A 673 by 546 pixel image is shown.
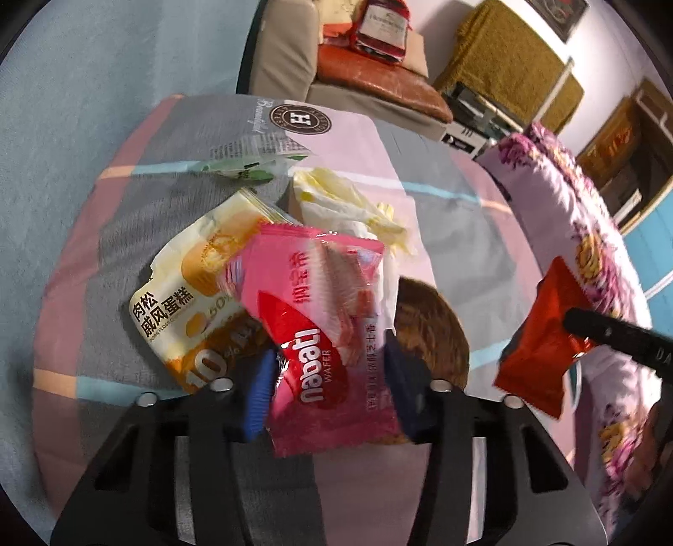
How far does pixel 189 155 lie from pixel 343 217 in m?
0.175

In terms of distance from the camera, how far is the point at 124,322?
12.8 centimetres

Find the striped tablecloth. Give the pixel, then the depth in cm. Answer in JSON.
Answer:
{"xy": [454, 219], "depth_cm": 28.4}

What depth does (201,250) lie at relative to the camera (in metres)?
0.152

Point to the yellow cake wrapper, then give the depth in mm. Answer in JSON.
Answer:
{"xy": [189, 303], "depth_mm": 134}

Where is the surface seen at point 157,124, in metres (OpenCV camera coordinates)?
(-0.209, -0.181, 0.222)

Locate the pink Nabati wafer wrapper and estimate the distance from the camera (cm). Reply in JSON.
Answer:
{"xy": [324, 332], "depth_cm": 10.5}

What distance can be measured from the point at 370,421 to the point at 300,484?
0.234 ft

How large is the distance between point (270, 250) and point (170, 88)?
1.282ft

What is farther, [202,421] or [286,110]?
[286,110]

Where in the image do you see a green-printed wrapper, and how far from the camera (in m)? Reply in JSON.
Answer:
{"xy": [248, 164], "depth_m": 0.153}

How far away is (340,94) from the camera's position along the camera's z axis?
2.680 ft

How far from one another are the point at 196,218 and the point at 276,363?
5.44 inches

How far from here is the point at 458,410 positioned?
0.062 m

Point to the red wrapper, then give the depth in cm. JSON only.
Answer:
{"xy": [543, 340], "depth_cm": 12.2}

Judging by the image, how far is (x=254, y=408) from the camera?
72 mm

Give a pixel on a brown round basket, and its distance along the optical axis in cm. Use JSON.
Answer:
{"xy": [433, 324], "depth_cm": 17.1}

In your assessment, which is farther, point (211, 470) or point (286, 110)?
point (286, 110)

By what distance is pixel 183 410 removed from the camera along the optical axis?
0.210 feet

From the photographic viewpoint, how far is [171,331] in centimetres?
12.3

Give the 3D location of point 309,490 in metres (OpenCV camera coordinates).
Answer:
(-0.012, 0.131, 0.115)

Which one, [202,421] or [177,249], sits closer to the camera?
[202,421]

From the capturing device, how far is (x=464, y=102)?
130.5cm
